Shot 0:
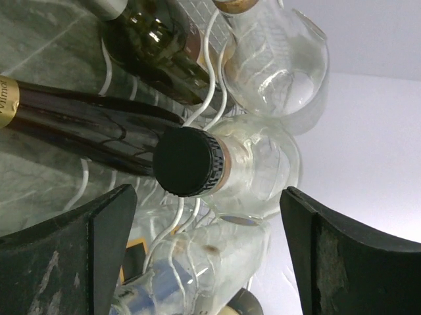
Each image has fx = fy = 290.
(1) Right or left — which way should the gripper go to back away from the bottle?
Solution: right
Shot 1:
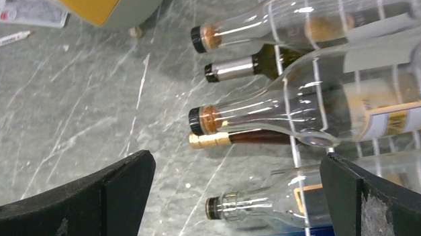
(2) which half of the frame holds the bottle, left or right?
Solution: right
